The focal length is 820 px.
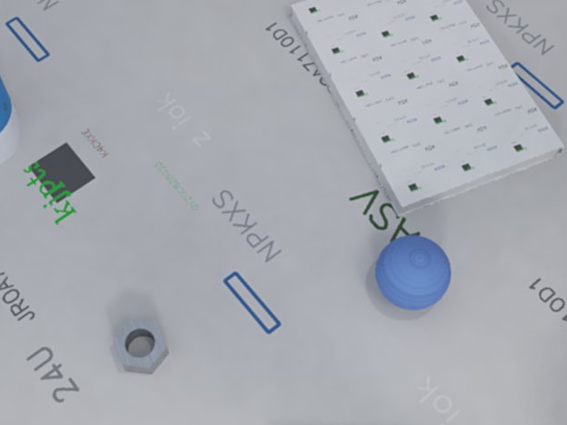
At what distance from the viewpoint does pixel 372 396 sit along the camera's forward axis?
26.36 inches

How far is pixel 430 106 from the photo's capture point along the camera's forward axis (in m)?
0.773

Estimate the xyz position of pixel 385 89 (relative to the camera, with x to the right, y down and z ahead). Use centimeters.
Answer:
(9.7, -11.6, 77.9)

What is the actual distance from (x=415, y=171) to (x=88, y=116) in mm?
312

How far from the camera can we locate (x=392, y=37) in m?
0.807

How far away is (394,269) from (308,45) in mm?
270

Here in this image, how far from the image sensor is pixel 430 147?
752mm

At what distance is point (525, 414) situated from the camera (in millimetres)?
669

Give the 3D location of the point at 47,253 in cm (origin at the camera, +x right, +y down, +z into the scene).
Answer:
(-20.7, 3.6, 71.2)

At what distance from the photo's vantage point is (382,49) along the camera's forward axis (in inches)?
31.49

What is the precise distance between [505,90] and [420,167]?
122 mm

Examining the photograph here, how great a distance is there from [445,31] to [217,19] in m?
0.229

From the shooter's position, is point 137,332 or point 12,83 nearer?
point 137,332

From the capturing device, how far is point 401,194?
0.730m

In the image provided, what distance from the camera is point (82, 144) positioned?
2.501 ft
